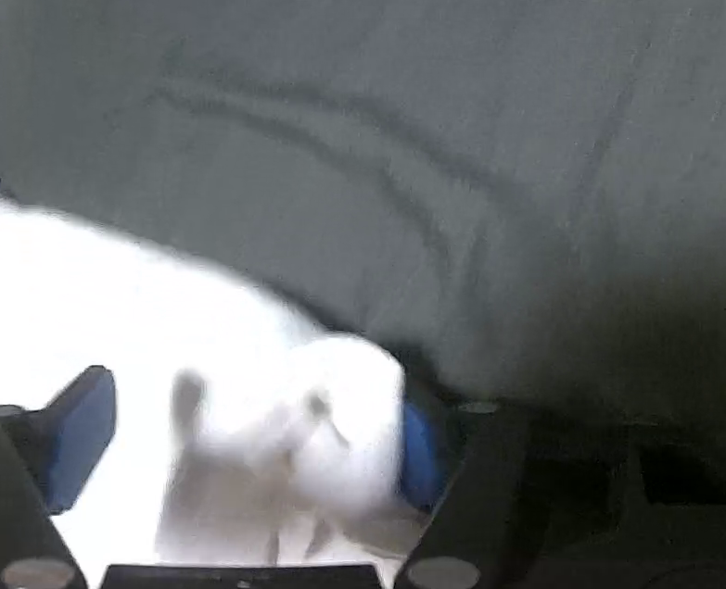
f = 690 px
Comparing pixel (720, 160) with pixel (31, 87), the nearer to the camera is pixel (720, 160).
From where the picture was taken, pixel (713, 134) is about 12.1 centimetres away.
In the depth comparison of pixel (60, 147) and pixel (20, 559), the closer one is pixel (20, 559).
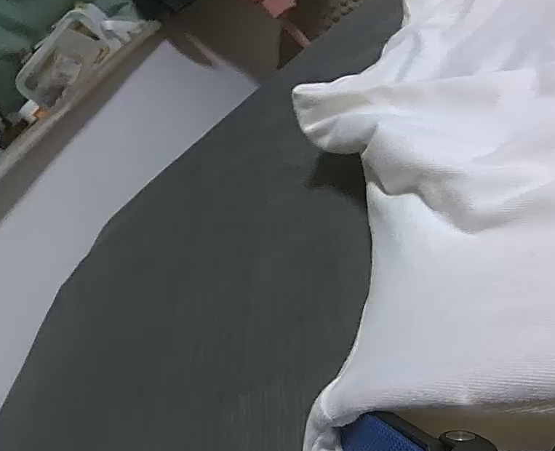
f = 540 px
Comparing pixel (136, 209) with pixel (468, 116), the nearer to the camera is pixel (468, 116).
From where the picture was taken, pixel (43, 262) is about 53.7 centimetres away.
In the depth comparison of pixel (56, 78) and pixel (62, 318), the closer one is pixel (62, 318).
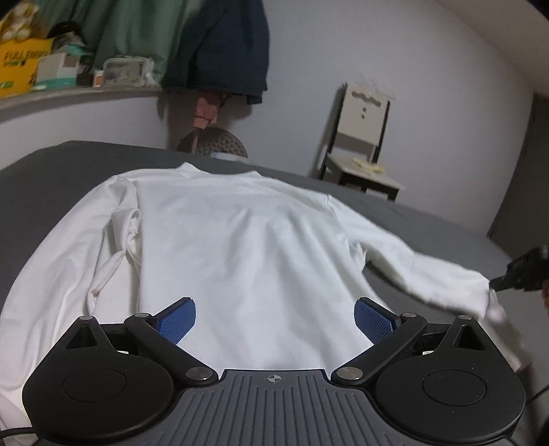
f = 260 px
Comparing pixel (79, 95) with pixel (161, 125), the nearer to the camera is pixel (79, 95).
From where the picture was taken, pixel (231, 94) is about 127.8 centimetres away.
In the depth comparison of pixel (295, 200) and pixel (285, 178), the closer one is pixel (295, 200).
